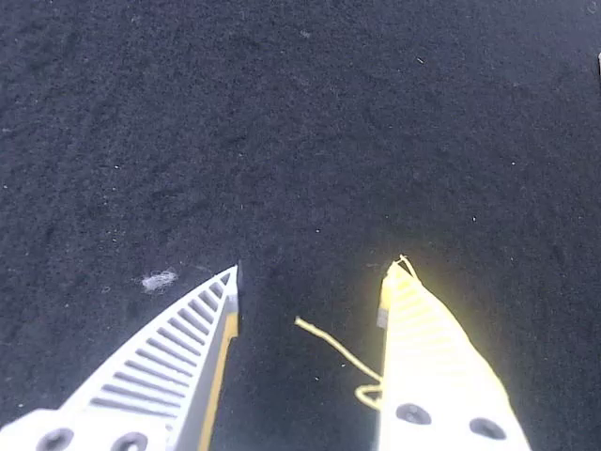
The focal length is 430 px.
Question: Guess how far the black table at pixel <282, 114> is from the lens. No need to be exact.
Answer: 20 cm or so.

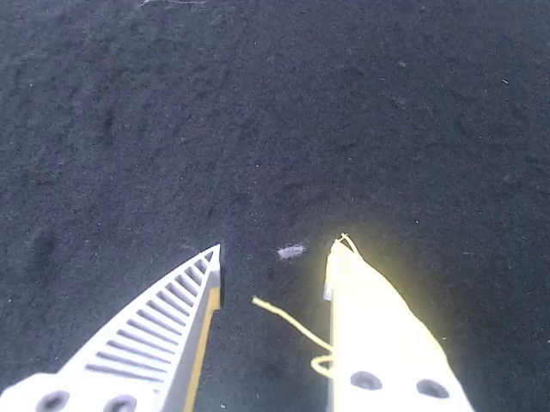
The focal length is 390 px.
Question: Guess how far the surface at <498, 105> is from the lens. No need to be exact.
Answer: 24 cm or so.

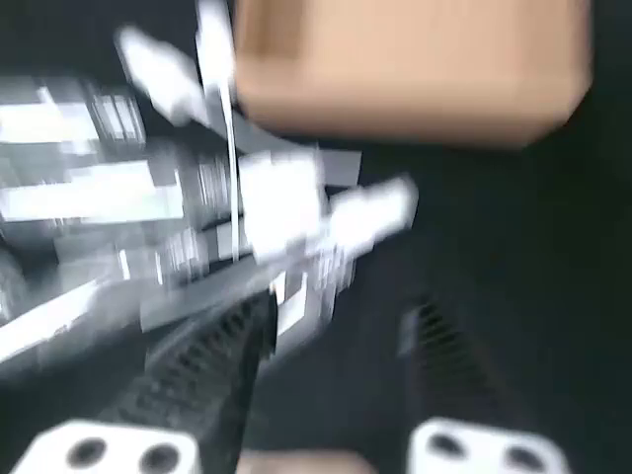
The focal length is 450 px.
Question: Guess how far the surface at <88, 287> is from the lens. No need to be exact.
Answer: 25 cm or so.

